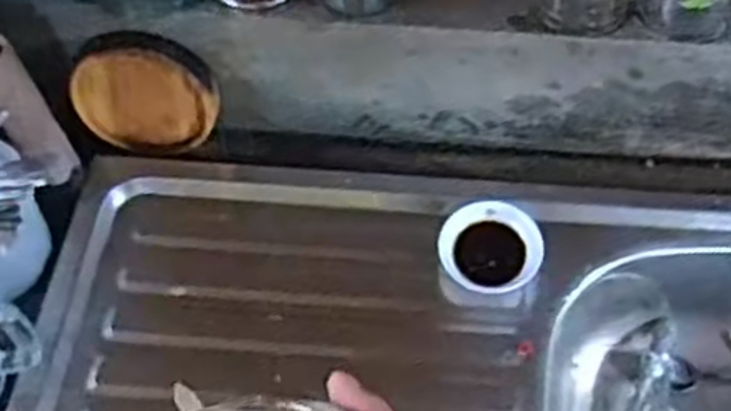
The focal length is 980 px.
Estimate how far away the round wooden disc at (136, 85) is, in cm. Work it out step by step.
Edges: (68, 92), (219, 92)
Actual size ≈ 10.8 cm
Size in pixels = 219 - 68 = 151 px
Depth = focal length × actual size / size in pixels = 980 × 10.8 / 151 = 70.1 cm
